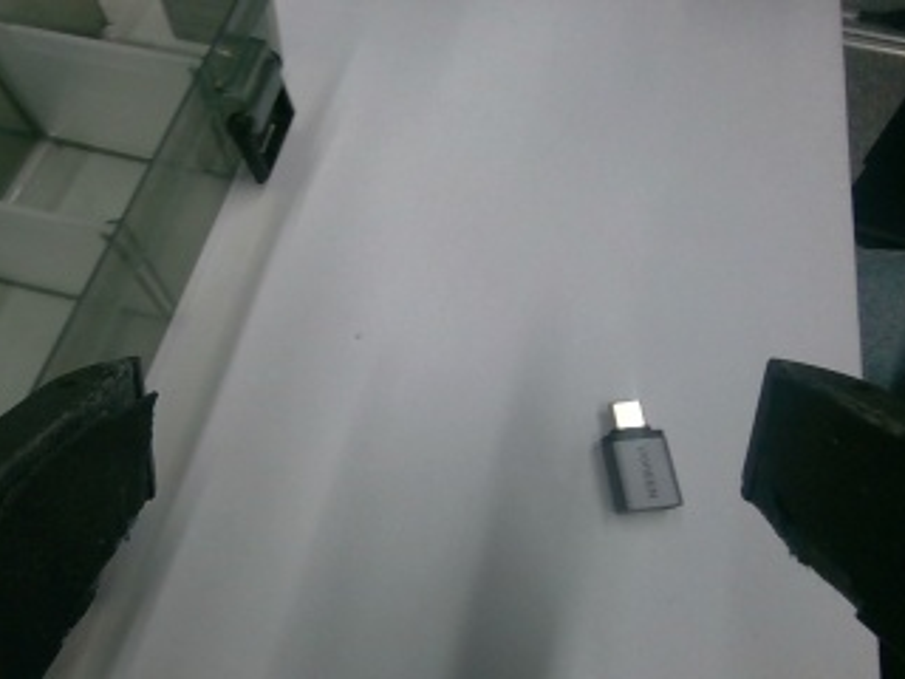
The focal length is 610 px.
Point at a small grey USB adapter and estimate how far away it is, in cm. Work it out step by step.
Pixel: (646, 488)
Opposite edges: (628, 403), (649, 508)
Span in pixels = √((649 - 628)² + (508 - 403)²) = 107 px
Actual span ≈ 2.5 cm
Distance from the camera = focal length × actual span / span in pixels = 610 × 2.5 / 107 = 14.3 cm
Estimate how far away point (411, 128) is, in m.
0.19
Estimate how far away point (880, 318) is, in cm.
24.8
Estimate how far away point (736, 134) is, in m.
0.19
